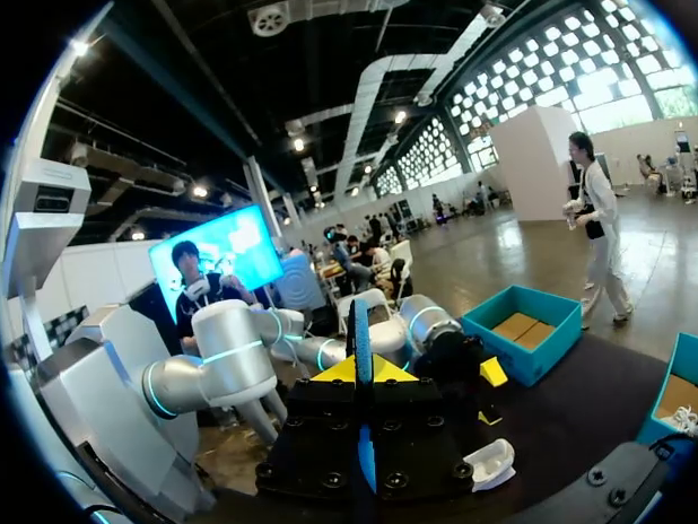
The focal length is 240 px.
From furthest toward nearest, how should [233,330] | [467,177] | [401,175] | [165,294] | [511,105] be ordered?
[401,175]
[467,177]
[511,105]
[165,294]
[233,330]

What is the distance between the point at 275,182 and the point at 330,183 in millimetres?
1925

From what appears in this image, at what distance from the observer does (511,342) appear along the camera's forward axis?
1.749 feet

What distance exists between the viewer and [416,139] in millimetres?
7605

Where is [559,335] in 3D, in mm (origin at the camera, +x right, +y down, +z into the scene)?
(609, 213, 463)

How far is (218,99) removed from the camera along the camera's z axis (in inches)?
144.58

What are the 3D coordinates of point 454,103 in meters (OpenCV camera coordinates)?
(3.484, -5.498, 6.231)

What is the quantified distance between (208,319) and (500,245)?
4.864 meters

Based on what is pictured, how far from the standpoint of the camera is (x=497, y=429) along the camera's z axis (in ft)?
1.337

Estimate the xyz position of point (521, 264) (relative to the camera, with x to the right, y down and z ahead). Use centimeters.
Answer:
(254.0, 2.5, 285.8)

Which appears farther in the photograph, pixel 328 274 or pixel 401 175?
pixel 401 175

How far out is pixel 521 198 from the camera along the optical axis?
4671 millimetres

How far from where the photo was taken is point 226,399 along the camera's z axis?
0.326 m

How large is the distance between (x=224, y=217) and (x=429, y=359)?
1.833 metres

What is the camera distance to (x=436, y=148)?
286.54 inches

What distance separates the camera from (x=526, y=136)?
3.658m

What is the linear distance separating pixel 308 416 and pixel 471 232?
6.721 metres

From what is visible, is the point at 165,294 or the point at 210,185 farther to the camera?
the point at 210,185

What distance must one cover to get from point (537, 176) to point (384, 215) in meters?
4.876

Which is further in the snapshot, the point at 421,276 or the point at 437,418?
the point at 421,276

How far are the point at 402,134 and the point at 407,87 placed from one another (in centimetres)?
234.4

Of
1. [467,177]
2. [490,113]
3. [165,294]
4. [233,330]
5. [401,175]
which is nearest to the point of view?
[233,330]

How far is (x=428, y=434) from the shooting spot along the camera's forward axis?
62 millimetres
